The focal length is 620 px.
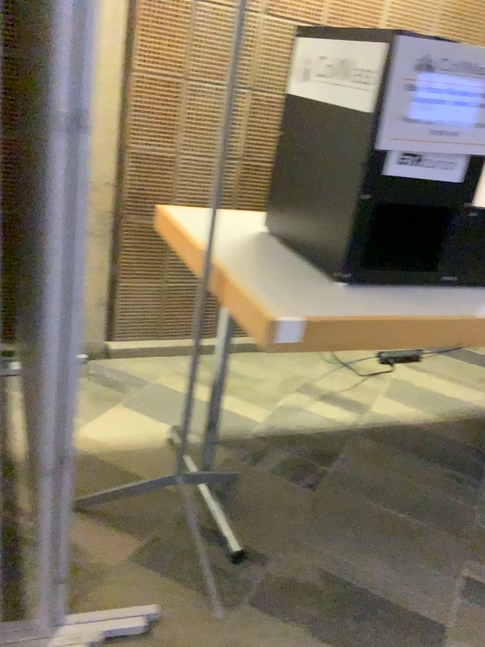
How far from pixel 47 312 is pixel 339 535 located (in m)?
1.10

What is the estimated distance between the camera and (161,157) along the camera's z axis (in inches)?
90.8

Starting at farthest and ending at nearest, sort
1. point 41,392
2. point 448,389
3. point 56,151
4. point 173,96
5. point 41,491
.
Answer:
1. point 448,389
2. point 173,96
3. point 41,491
4. point 41,392
5. point 56,151

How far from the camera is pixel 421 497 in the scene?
1.96 m

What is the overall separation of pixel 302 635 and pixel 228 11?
1944 mm

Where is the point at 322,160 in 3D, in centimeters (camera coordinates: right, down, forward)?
(17, -35, 136)

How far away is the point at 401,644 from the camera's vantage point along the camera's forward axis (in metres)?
1.42

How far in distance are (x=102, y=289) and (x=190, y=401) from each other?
86cm

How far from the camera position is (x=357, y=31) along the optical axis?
4.19 feet

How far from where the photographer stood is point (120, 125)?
2.19 m

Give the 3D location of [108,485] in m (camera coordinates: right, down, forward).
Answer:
(-0.37, 0.45, 1.75)

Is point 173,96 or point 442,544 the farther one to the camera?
point 173,96

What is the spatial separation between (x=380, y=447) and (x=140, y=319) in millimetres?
1058

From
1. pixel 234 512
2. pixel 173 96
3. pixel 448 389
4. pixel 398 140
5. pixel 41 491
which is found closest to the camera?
pixel 41 491

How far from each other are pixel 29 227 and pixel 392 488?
1364 mm

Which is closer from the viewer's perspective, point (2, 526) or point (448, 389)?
point (2, 526)

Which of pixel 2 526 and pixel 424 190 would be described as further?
pixel 2 526

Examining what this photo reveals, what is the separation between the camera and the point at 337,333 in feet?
4.02

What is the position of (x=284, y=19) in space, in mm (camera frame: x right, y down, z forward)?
(150, -1090, 2256)

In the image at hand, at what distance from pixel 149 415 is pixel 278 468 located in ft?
1.57

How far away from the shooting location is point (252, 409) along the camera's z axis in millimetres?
2291

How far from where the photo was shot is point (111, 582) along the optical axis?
1450 millimetres

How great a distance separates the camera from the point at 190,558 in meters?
1.56
